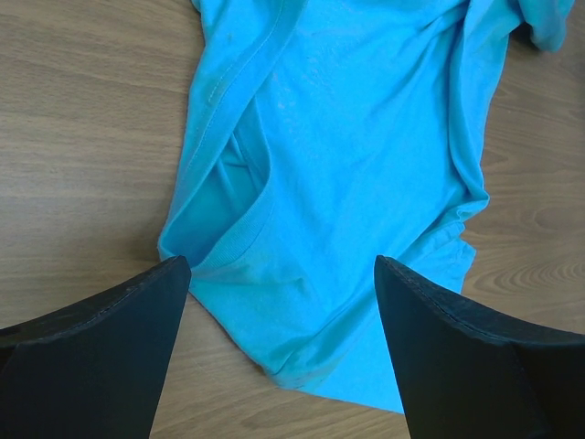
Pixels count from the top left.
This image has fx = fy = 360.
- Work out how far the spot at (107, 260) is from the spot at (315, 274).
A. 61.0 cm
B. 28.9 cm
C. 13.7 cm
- C. 13.7 cm
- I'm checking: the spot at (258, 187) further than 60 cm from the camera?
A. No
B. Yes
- A. No
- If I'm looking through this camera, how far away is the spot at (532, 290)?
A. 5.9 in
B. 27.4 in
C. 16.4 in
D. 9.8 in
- C. 16.4 in
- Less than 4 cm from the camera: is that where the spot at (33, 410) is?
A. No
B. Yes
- A. No
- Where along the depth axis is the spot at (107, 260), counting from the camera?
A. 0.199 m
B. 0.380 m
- A. 0.199 m
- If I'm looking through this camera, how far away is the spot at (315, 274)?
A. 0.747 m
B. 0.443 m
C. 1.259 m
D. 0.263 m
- D. 0.263 m
